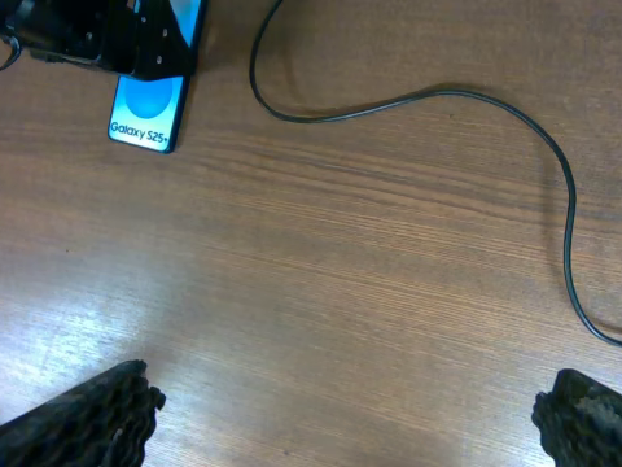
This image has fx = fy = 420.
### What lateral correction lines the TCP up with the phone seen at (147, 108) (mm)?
left 197 mm

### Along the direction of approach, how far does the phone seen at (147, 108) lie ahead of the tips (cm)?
33.6 cm

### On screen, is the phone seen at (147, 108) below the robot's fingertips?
no

